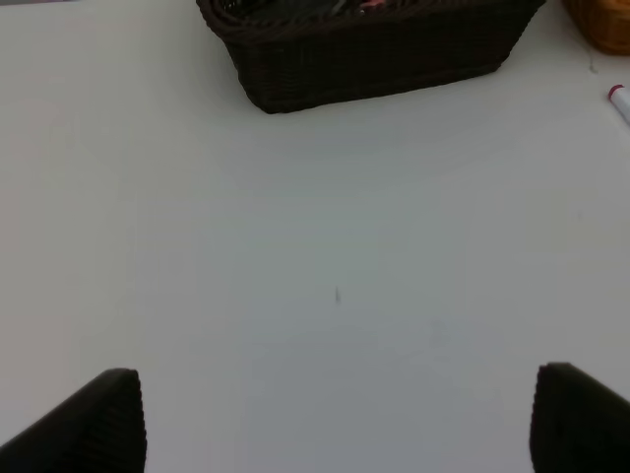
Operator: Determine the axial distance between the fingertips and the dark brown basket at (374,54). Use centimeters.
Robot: Roughly 39.3 centimeters ahead of the tips.
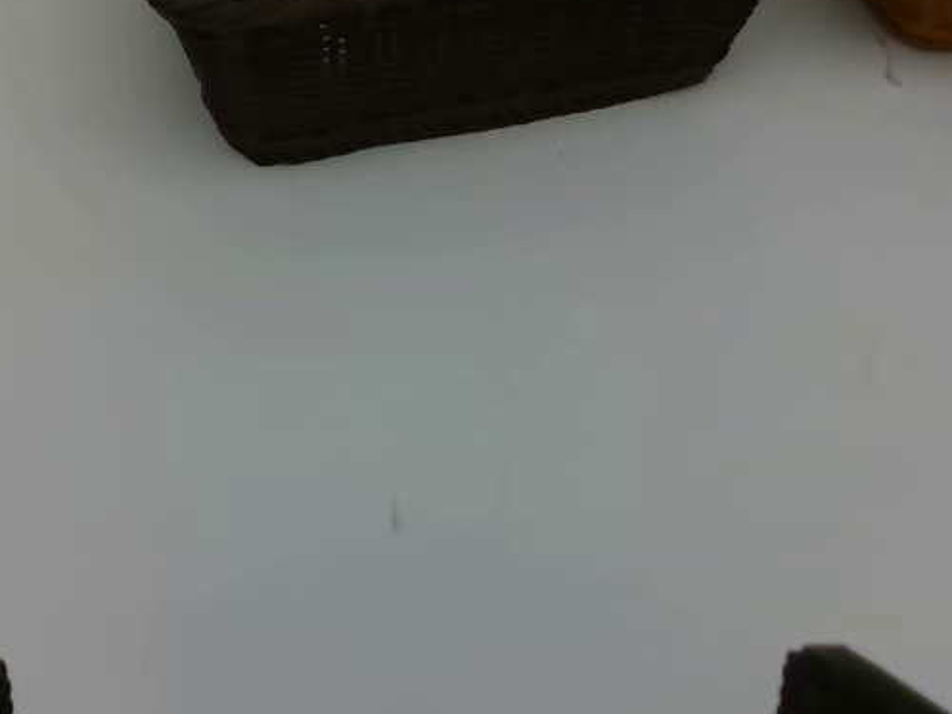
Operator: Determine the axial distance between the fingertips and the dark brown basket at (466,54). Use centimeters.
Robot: Roughly 39.5 centimeters ahead of the tips.
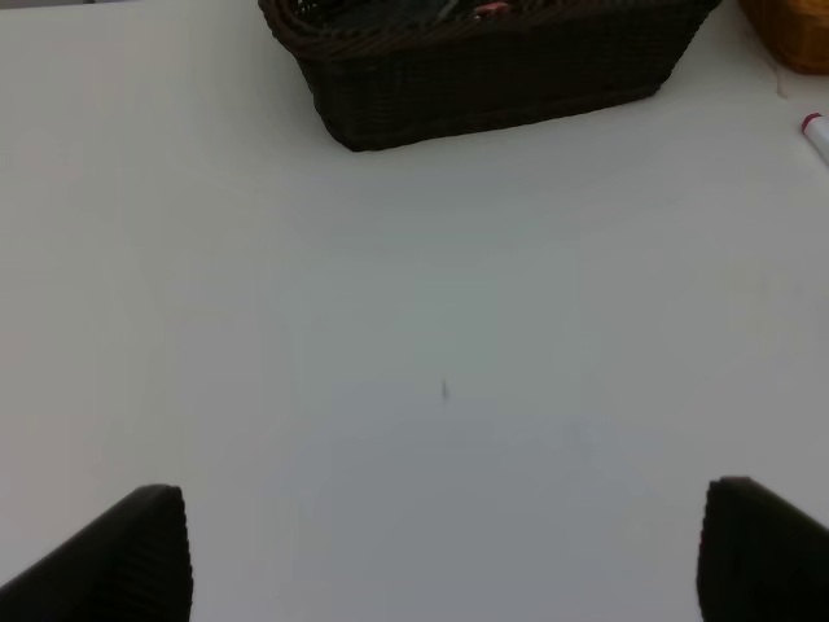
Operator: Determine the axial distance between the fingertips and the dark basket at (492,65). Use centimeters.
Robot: Roughly 38.8 centimeters ahead of the tips.
